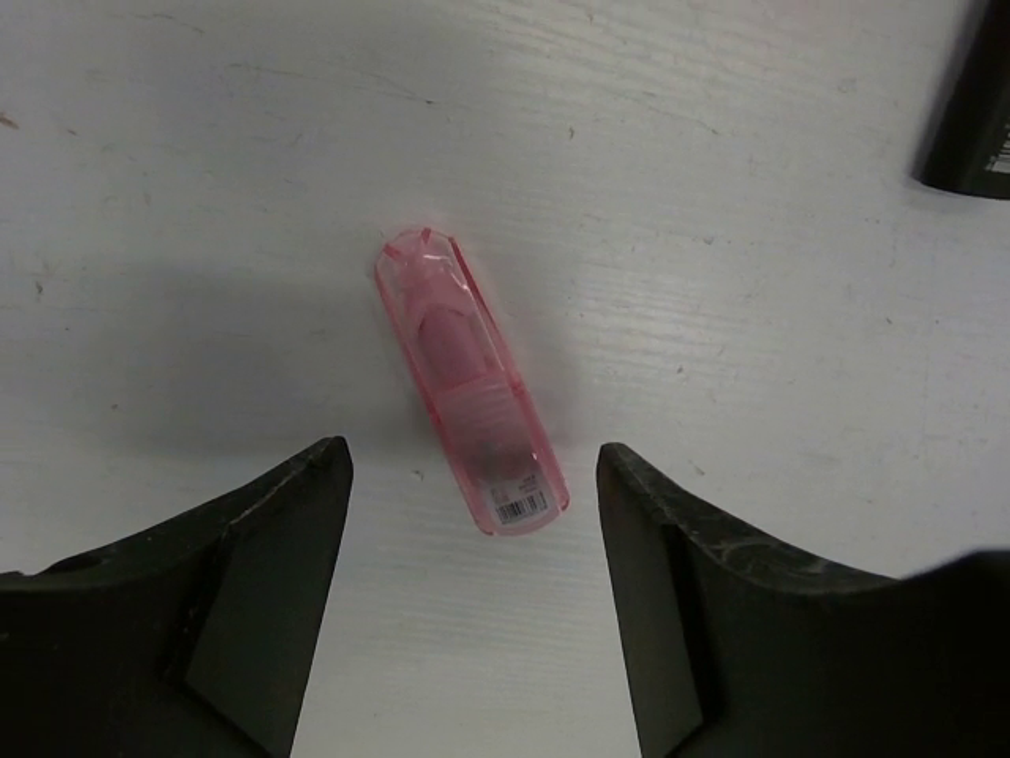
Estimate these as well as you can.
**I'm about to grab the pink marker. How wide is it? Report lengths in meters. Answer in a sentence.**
That'd be about 0.024 m.

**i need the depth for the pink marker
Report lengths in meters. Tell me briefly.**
Depth: 0.148 m.

